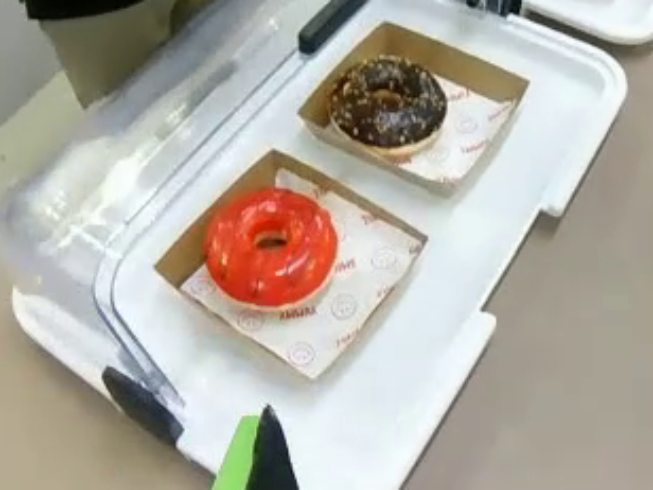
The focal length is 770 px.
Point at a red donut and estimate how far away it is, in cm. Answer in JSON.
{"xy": [274, 249], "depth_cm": 52.8}
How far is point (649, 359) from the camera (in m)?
0.509
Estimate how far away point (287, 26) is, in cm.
41.5
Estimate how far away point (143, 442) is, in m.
0.457
